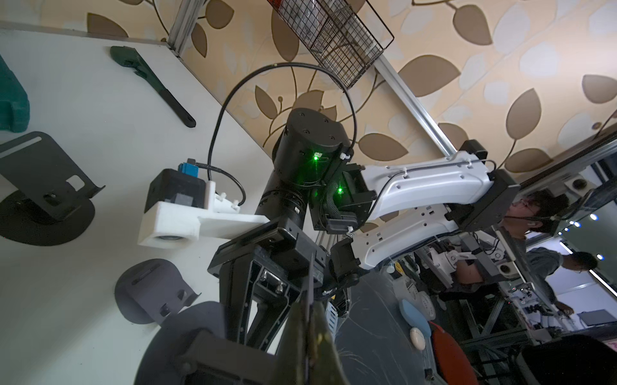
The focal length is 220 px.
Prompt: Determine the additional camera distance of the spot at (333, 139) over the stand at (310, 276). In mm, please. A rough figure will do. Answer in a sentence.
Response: It's 40mm deeper.

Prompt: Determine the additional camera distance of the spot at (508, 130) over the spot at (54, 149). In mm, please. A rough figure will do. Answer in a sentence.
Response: It's 322mm deeper.

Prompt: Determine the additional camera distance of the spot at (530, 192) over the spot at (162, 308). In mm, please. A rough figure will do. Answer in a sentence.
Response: It's 291mm deeper.

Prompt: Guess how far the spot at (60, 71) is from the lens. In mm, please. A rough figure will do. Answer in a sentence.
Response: The depth is 397mm.

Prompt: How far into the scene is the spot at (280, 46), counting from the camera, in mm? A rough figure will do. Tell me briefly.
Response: 651mm or so.

